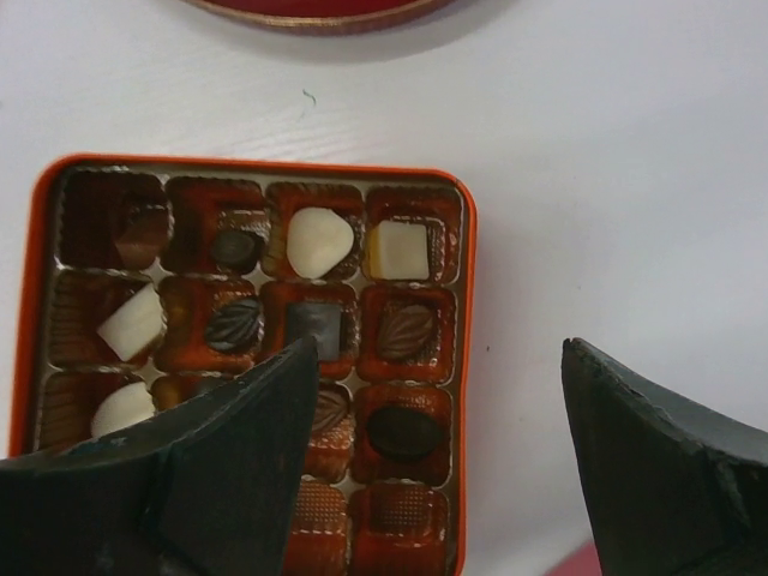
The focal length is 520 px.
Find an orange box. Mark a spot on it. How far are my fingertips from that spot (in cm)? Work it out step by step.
Where the fingertips would meet: at (438, 348), depth ≈ 15.0 cm
Orange box: at (130, 213), depth ≈ 22.9 cm
Ahead = object depth - fingertip depth = 22.9 - 15.0 = 7.9 cm
Right of the fingertips ≈ -13.8 cm
Down from the fingertips ≈ -5.1 cm
Straight-line distance = sqrt(ahead^2 + right^2 + down^2) = sqrt(7.9^2 + (-13.8)^2 + (-5.1)^2) = 16.7 cm
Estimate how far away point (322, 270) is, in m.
0.248
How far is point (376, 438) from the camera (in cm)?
23.8
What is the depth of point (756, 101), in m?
0.288
